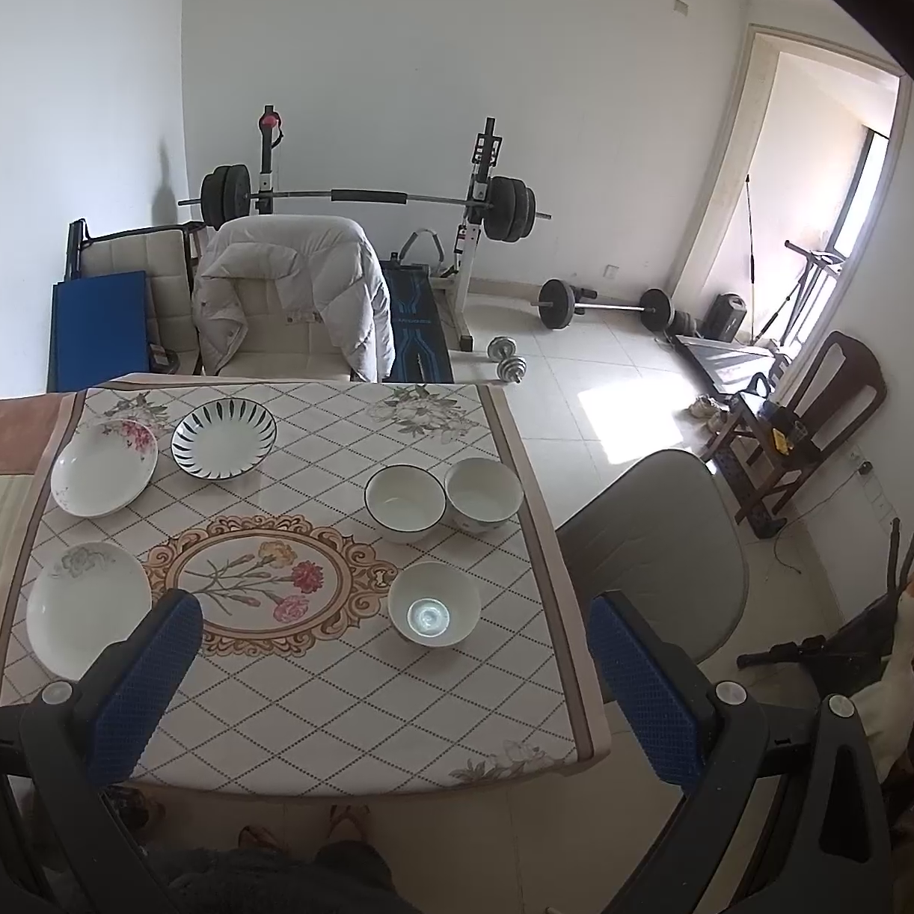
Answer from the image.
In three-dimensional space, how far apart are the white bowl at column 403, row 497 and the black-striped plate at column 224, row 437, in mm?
approx 329mm
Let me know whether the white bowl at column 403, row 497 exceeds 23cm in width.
No
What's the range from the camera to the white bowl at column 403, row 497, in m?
I'd estimate 0.687m.
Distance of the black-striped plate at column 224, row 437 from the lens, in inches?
29.9in from the camera.
